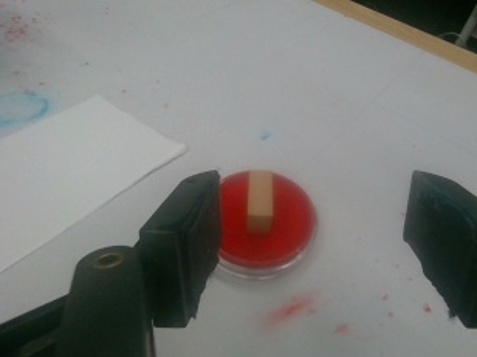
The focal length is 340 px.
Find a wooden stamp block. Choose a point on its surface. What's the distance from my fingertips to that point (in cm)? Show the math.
Where the fingertips would meet: pixel (314, 205), depth: about 11.2 cm
Wooden stamp block: pixel (260, 201), depth: about 20.1 cm
Ahead = object depth - fingertip depth = 20.1 - 11.2 = 8.9 cm
Right of the fingertips: about -2.5 cm
Down from the fingertips: about 0.3 cm
Straight-line distance = sqrt(ahead^2 + right^2 + down^2) = sqrt(8.9^2 + (-2.5)^2 + 0.3^2) = 9.2 cm
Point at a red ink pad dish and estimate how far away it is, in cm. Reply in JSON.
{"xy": [295, 224], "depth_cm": 22.2}
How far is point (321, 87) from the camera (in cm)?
35.1
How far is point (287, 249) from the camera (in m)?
0.210
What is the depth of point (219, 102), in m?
0.315
